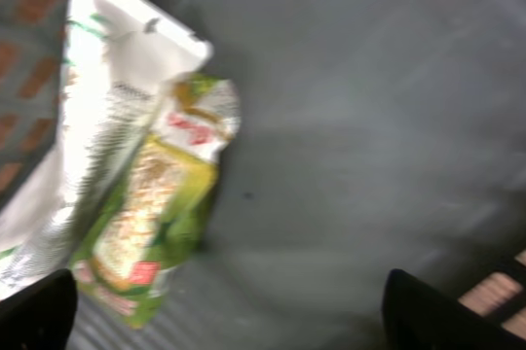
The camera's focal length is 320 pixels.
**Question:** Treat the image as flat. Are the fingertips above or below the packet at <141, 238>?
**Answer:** In the image, the fingertips are below the packet at <141, 238>.

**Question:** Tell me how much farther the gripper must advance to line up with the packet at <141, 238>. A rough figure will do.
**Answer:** The axial distance from the jaws to the packet at <141, 238> is 5 centimetres.

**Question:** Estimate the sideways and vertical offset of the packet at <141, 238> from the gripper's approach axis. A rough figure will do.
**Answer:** The sideways and vertical offset from the gripper's axis to the packet at <141, 238> is 4 centimetres to the left and 2 centimetres down.

